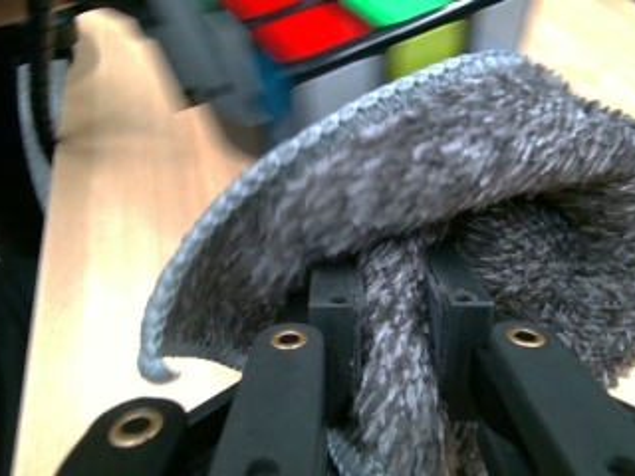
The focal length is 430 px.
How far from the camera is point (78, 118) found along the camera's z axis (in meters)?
0.308

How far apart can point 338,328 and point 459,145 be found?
36 millimetres

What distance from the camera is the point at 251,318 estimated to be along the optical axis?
0.270 feet

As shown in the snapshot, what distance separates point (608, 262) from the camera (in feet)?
0.293

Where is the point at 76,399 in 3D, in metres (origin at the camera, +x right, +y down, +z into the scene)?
(-0.098, 0.066, 0.182)

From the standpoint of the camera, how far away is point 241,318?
8.2cm

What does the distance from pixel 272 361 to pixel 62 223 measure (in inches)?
8.98

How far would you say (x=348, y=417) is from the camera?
7.2cm

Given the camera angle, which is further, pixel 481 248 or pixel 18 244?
pixel 18 244

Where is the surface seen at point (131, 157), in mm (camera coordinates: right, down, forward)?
(-118, -51, 282)

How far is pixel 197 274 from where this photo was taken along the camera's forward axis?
7.4 cm

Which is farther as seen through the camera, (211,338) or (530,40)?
(530,40)

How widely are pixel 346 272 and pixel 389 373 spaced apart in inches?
0.75

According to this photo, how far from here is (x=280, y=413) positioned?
5.2 cm

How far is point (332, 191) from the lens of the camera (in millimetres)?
73

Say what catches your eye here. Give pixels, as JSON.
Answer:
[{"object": "grey cloth", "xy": [481, 199]}]

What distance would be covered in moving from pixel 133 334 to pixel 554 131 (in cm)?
19.0

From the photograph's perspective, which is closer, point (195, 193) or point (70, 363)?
point (70, 363)
